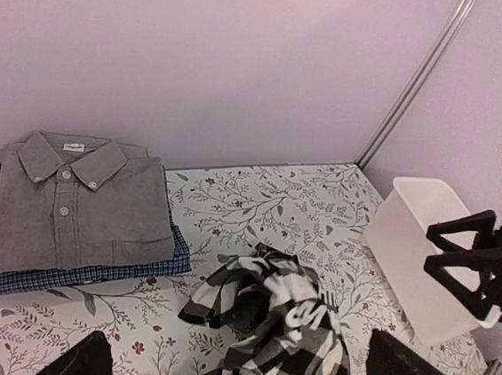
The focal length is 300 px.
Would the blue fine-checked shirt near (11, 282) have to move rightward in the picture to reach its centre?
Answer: Yes
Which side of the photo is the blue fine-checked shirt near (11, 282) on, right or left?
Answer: Left
